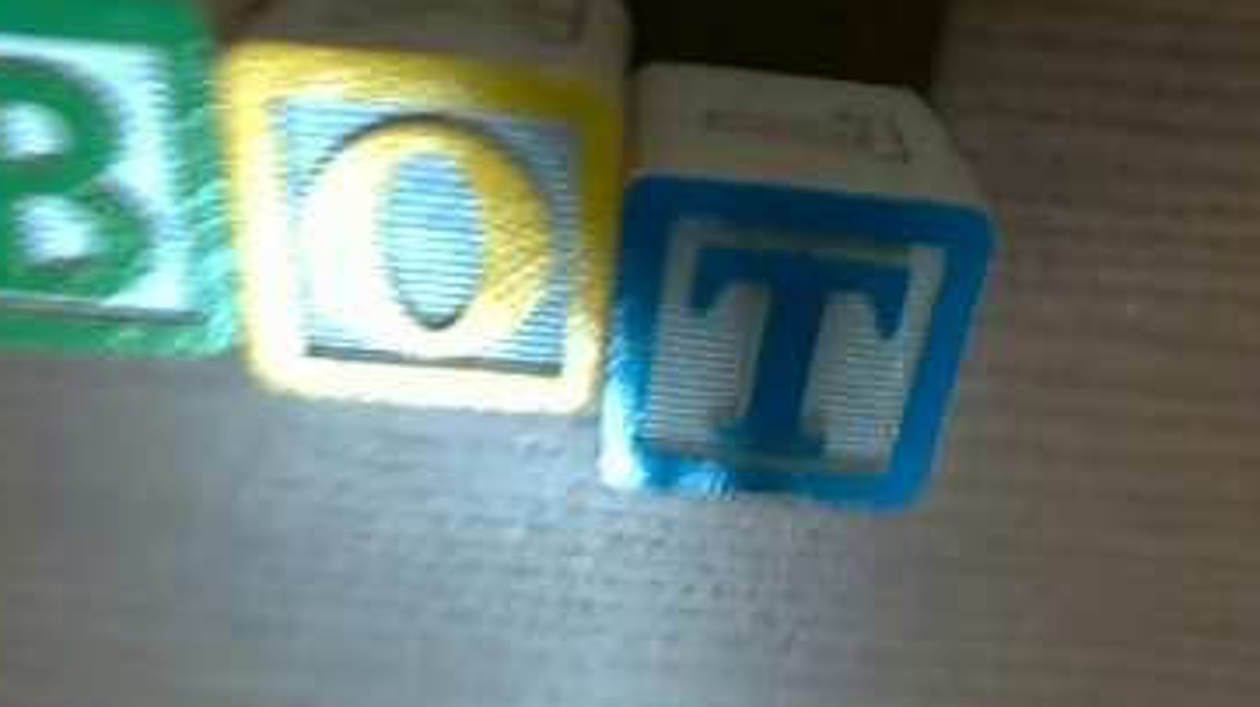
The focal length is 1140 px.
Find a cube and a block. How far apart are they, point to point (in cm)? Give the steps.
Cube: pixel (15, 15), depth: about 7.8 cm
Block: pixel (806, 218), depth: about 8.7 cm
Gap across the image: about 5.7 cm
Depth gap = 8.7 - 7.8 = 0.9 cm
Distance = sqrt(gap across the image^2 + depth gap^2) = sqrt(5.7^2 + 0.9^2) = 5.8 cm
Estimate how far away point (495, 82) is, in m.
0.081
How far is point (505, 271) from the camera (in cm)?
9.0
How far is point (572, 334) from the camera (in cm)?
9.3
